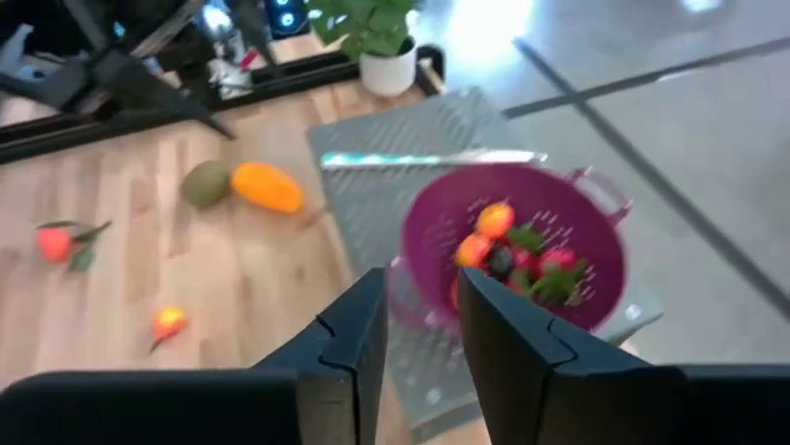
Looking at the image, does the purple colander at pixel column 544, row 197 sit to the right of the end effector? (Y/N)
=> Y
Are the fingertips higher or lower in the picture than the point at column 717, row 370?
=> Higher
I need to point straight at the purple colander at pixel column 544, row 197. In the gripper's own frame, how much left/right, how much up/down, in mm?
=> 110 mm to the right, 39 mm down
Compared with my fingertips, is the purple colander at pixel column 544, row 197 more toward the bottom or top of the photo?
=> Top
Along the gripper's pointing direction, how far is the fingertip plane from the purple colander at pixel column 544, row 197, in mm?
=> Around 209 mm
